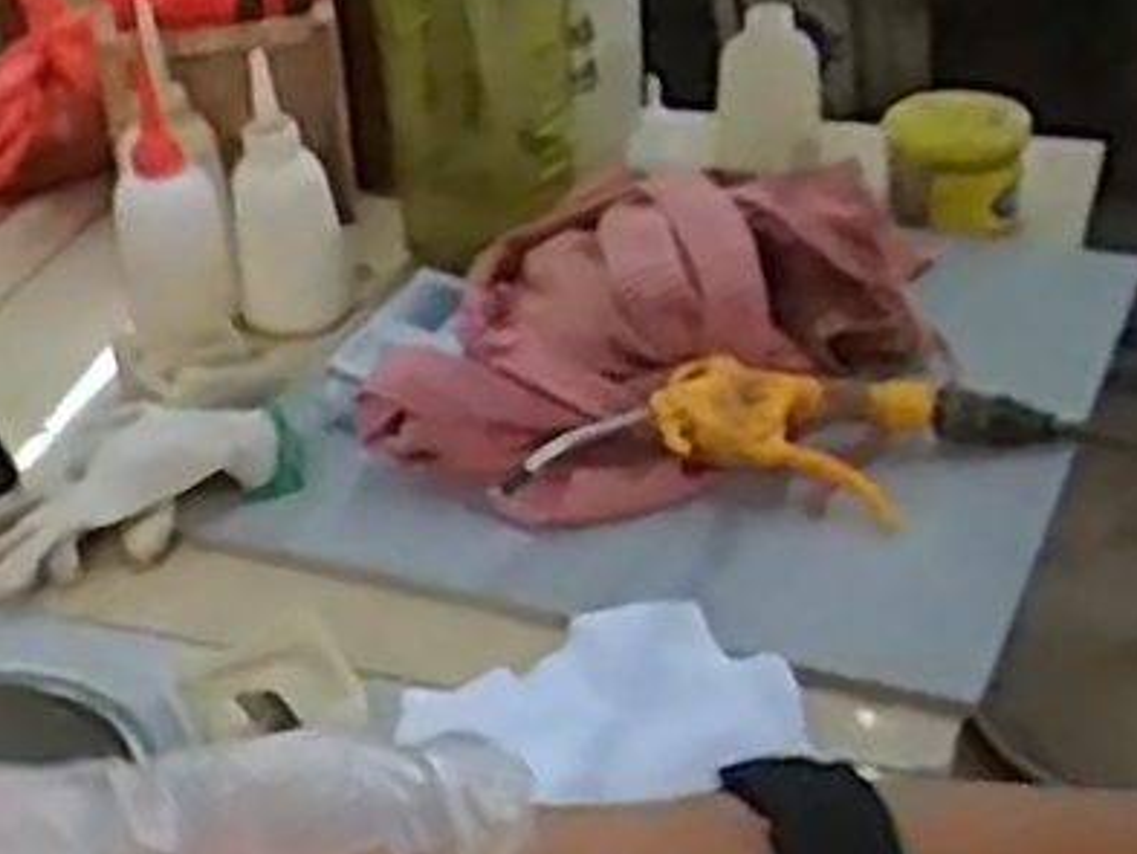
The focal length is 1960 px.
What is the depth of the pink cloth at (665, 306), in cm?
96.9
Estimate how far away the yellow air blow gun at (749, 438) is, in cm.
92.4
